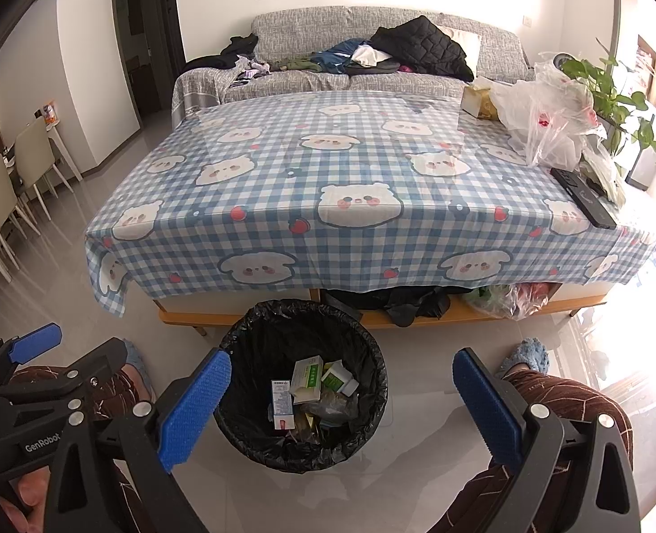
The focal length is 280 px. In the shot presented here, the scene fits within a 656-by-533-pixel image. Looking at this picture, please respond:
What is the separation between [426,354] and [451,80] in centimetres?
135.2

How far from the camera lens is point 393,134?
462 mm

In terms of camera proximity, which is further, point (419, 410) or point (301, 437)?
point (419, 410)

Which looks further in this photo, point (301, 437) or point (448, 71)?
point (448, 71)

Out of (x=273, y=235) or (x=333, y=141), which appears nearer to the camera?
(x=273, y=235)

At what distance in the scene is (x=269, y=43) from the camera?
1340 mm

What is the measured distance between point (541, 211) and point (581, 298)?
486 mm

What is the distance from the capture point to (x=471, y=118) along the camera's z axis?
55.0 cm

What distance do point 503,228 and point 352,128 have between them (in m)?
0.329

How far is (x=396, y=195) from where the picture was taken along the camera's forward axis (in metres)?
0.329

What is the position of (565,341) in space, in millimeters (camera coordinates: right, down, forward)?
(740, 232, 601)

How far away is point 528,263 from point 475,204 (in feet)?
0.569

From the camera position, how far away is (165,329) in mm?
745

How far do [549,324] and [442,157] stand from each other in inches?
26.41

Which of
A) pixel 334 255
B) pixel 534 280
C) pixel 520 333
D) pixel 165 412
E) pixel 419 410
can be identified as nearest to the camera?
pixel 165 412

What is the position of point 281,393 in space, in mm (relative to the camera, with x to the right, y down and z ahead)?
(-98, 258, 517)

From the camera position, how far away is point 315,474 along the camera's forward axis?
1.575 feet

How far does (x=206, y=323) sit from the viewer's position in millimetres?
574

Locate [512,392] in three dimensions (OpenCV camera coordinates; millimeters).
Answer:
(60, 41, 68)

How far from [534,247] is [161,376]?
93.0 cm

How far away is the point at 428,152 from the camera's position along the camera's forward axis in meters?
0.412

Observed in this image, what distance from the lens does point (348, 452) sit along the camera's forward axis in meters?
0.308

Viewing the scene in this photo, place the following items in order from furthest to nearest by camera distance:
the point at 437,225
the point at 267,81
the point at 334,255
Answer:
the point at 267,81 > the point at 334,255 > the point at 437,225
